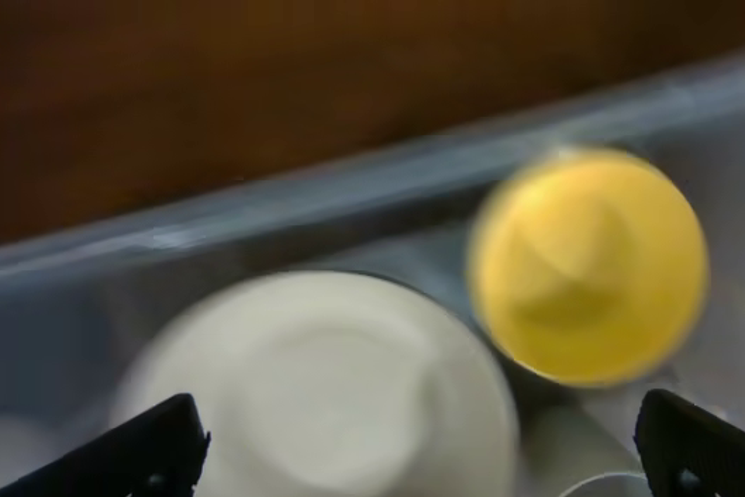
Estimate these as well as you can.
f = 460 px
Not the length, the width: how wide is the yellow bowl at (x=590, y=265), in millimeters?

120 millimeters

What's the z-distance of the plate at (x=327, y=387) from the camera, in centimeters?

28.2 centimeters

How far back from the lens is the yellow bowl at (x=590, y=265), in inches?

10.9 inches

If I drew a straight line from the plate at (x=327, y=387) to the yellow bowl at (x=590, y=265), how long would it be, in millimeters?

177 millimeters

